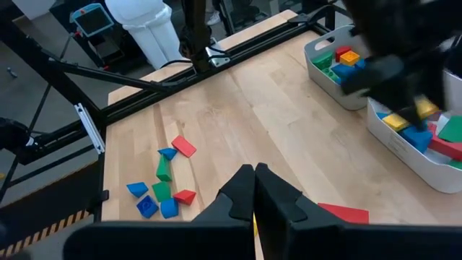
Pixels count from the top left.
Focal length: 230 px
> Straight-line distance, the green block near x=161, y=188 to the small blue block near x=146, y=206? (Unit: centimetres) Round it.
Roughly 4 centimetres in a straight line.
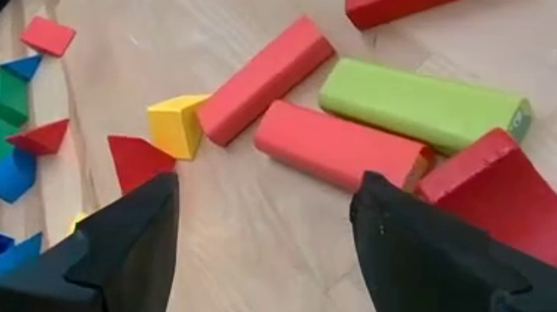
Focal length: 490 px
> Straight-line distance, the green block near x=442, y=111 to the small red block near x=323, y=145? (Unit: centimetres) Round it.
Roughly 5 centimetres in a straight line.
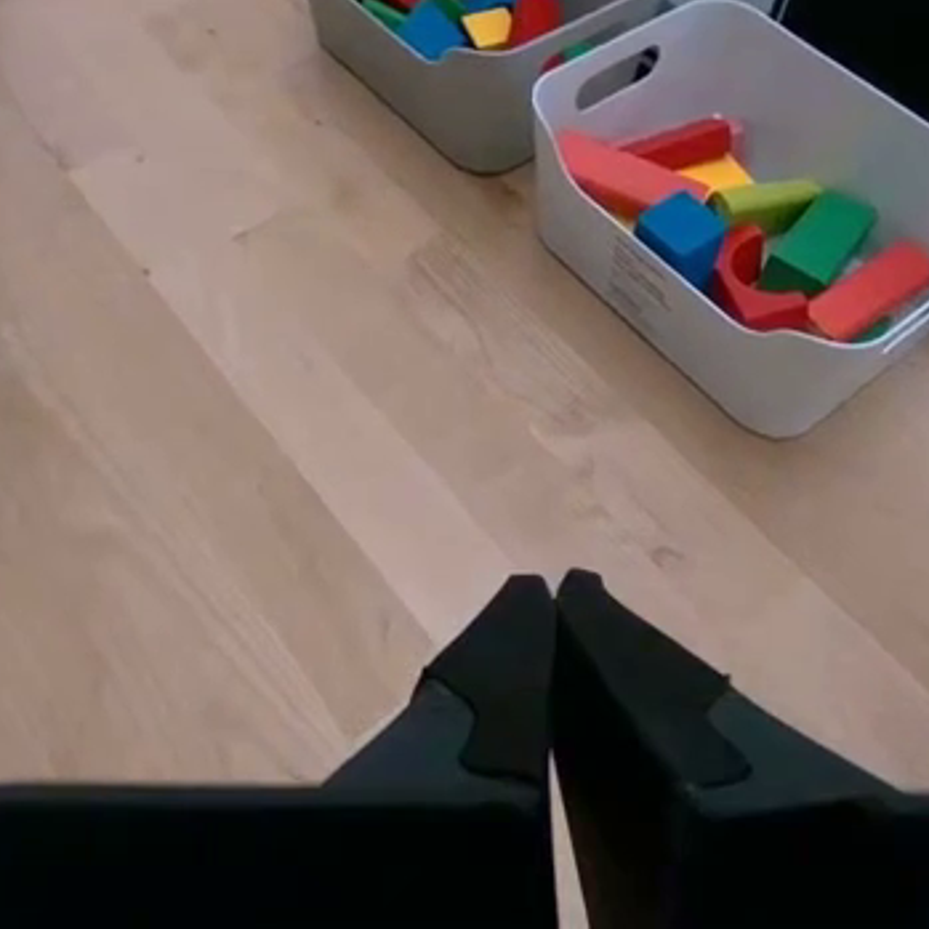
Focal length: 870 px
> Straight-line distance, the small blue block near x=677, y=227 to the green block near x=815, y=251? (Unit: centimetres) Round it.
Roughly 8 centimetres in a straight line.
